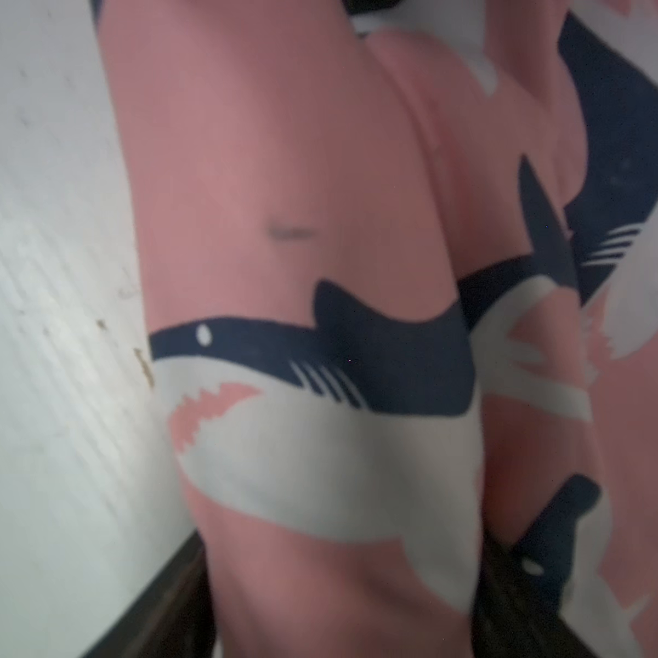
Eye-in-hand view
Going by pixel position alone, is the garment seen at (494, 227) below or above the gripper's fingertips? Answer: Above
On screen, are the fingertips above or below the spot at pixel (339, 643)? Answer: Above
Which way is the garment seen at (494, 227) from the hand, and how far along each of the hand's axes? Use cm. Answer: Right: 3.4 cm, then up: 7.1 cm, then forward: 1.6 cm
